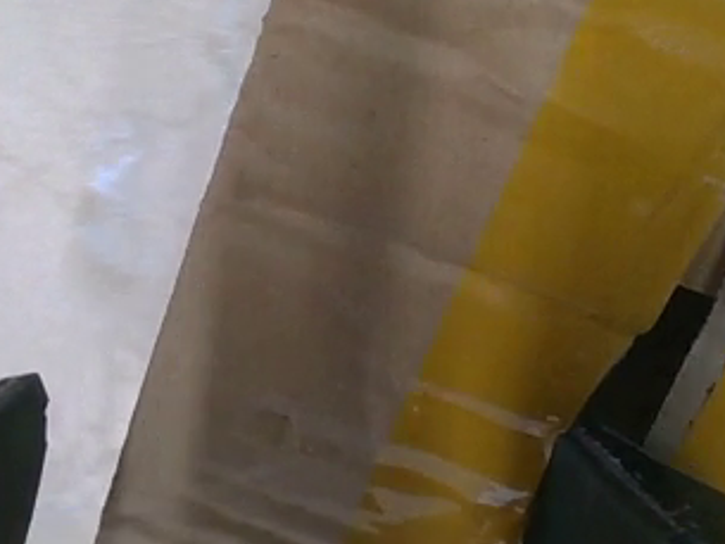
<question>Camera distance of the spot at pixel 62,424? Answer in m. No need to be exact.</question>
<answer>Depth: 0.30 m.</answer>
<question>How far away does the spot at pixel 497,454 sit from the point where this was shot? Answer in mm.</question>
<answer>Its depth is about 127 mm.</answer>
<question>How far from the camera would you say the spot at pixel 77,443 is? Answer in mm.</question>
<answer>Depth: 301 mm.</answer>
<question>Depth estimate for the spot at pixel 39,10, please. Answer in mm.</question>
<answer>248 mm, roughly.</answer>
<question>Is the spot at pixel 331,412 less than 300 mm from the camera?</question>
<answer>yes</answer>
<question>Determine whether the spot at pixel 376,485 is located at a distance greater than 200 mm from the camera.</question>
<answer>no</answer>
